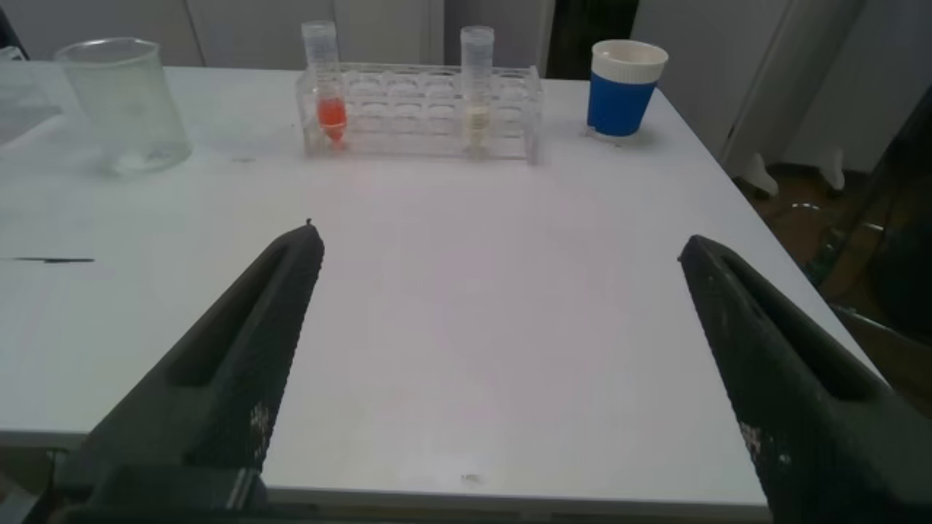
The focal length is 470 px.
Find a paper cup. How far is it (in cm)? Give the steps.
Location: (629, 60)
Edge pixels: (623, 136), (631, 41)
Size in the image = sqrt((631 - 623)**2 + (136 - 41)**2) = 95 px
Actual size ~ 10.0 cm
Depth = focal length * actual size / size in the image = 470 * 10.0 / 95 = 49.5 cm
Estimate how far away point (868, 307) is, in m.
1.299
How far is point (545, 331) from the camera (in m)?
0.317
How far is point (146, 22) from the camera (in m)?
1.267
